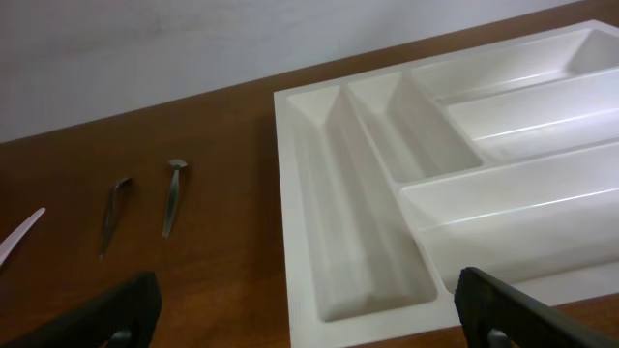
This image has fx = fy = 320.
**How distant is the metal spoon located at column 177, row 163 from the gripper fingertips?
(1) 31.3 inches (2) 15.0 inches (3) 21.7 inches (4) 45.3 inches**
(2) 15.0 inches

